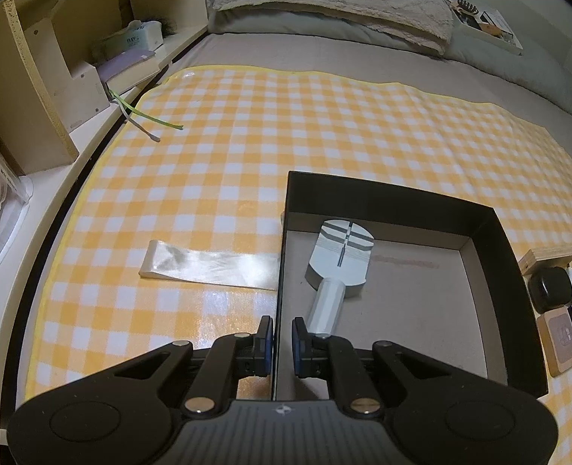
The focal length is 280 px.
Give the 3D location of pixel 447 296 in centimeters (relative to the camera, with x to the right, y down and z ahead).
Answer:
(15.3, 5.7, 22.9)

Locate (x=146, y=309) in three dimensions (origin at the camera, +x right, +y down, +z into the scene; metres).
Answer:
(-0.113, 0.060, 0.200)

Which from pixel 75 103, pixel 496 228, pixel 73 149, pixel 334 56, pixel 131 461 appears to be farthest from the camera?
pixel 334 56

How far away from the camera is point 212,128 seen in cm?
35.7

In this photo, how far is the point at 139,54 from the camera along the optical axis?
1.265 feet

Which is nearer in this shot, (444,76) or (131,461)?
(131,461)

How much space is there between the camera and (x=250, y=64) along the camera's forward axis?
0.511 meters

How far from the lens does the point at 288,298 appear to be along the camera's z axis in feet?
0.714

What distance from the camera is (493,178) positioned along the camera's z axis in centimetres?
35.3

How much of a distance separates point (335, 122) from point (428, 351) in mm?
332

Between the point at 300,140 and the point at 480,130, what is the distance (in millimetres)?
387

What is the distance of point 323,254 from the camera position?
228 millimetres

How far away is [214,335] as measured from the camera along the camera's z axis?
194 mm

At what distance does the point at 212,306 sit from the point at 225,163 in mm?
174

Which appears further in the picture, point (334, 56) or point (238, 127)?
point (334, 56)

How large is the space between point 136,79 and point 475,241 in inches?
21.75

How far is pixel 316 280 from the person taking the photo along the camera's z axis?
0.715 ft

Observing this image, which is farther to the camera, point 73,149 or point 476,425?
point 73,149

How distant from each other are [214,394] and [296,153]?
310 millimetres

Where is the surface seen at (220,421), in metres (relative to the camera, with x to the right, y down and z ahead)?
(-0.015, 0.042, 0.051)

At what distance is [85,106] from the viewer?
0.326m

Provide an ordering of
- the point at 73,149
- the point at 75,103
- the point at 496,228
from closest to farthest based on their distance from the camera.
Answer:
the point at 496,228 < the point at 73,149 < the point at 75,103

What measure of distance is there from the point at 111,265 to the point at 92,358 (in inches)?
3.45
